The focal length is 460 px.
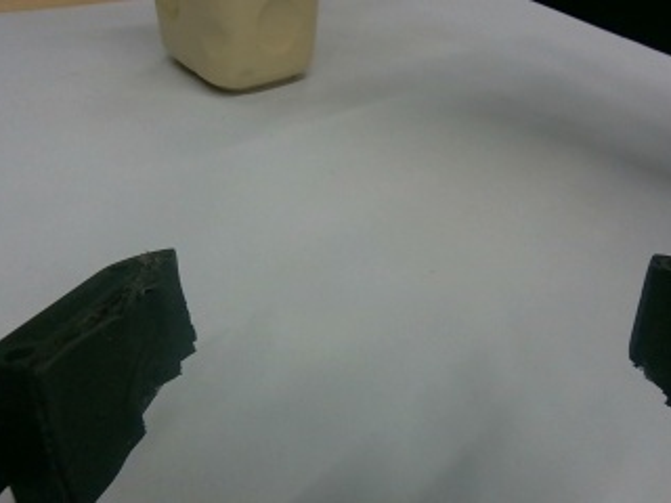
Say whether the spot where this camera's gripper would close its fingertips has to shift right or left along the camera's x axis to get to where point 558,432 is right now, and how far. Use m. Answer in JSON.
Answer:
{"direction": "right", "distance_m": 0.062}

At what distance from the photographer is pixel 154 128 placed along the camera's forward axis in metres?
0.26

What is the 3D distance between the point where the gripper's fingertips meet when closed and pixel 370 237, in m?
0.10

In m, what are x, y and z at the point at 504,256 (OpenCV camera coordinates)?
(0.082, 0.003, 0.216)

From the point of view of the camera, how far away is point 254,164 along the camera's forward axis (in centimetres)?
24.5

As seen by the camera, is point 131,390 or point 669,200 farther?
point 669,200

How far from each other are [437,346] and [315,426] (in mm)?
57

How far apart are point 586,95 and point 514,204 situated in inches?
7.70

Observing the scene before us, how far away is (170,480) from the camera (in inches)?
5.23

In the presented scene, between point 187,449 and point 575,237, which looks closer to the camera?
point 187,449

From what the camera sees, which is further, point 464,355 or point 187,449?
point 464,355

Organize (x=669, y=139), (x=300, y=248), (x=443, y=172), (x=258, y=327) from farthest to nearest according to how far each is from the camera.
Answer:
1. (x=669, y=139)
2. (x=443, y=172)
3. (x=300, y=248)
4. (x=258, y=327)

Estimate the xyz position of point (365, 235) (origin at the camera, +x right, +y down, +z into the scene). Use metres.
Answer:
(0.015, -0.007, 0.216)

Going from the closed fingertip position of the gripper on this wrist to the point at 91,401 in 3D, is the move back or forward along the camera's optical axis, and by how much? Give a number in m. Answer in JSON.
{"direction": "back", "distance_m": 0.048}

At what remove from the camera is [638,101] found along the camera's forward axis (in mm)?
375

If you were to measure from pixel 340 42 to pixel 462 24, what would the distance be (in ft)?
0.52

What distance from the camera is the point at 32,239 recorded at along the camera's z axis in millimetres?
191

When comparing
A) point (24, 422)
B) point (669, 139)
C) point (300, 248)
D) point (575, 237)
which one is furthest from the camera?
point (669, 139)

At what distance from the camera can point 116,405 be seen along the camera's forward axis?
69 millimetres

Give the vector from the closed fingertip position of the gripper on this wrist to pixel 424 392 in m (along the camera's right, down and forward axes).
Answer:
(0.015, 0.043, 0.048)

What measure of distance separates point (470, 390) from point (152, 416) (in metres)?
0.11

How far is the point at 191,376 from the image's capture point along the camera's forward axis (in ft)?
0.51

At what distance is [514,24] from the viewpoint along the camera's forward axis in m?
0.48

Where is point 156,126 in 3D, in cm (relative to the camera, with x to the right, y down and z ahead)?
(-9.9, -6.9, 25.9)

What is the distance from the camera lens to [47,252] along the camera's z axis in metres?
0.19

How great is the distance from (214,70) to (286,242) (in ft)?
0.45

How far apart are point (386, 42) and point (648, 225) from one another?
0.850 ft
